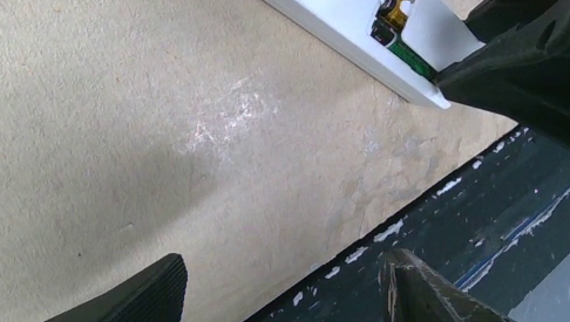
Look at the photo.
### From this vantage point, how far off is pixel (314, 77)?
~204 mm

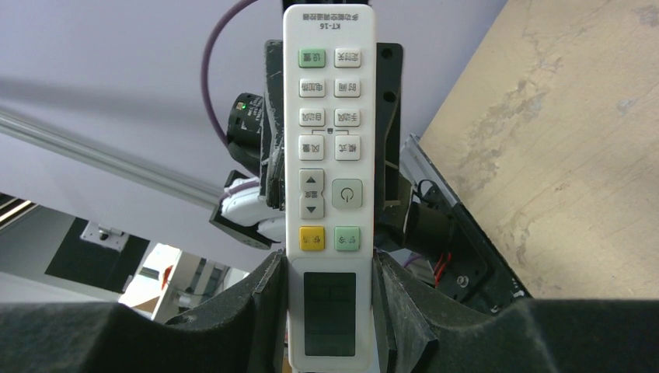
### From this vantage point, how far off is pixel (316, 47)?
~128 mm

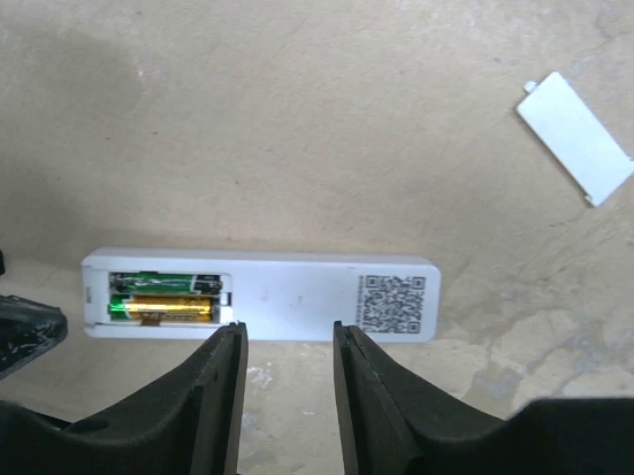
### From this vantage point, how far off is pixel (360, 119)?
~218 mm

